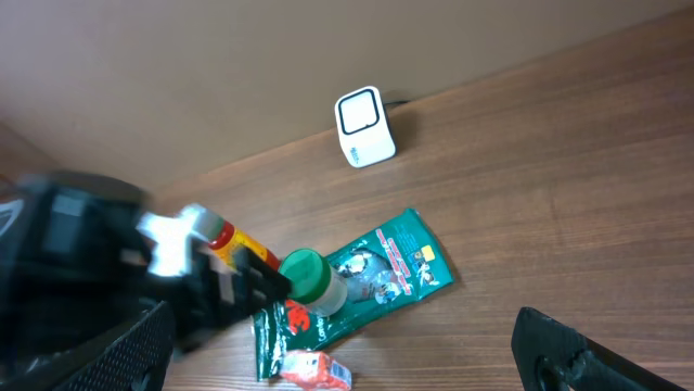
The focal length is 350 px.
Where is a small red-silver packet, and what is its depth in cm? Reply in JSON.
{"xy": [311, 369], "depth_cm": 37.1}
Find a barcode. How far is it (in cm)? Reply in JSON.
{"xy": [338, 370], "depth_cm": 39.5}
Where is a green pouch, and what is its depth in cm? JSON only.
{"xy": [392, 266], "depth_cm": 47.0}
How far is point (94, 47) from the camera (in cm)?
67.5
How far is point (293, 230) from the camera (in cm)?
62.6
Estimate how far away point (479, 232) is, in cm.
46.2
